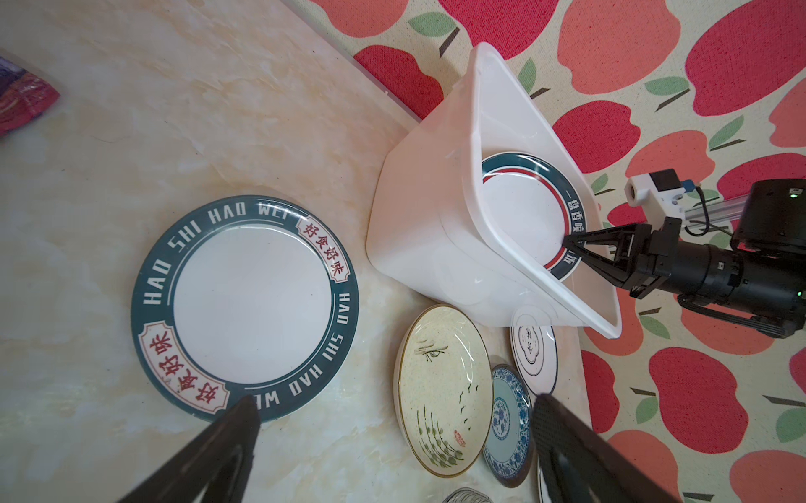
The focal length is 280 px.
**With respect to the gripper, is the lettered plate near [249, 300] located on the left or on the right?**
left

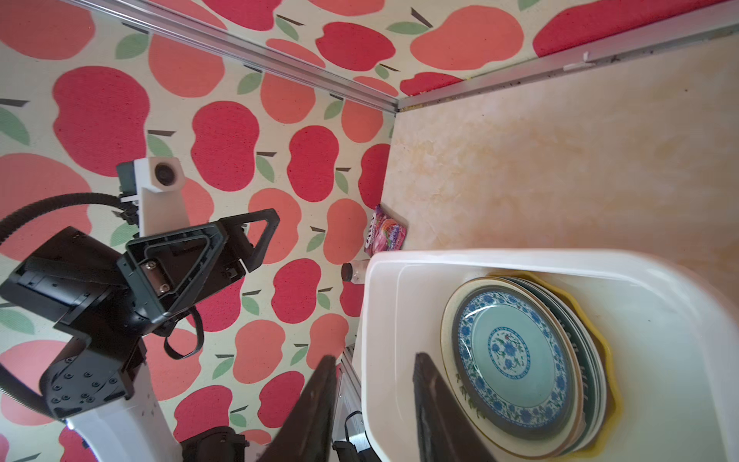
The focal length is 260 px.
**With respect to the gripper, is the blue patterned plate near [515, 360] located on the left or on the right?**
right

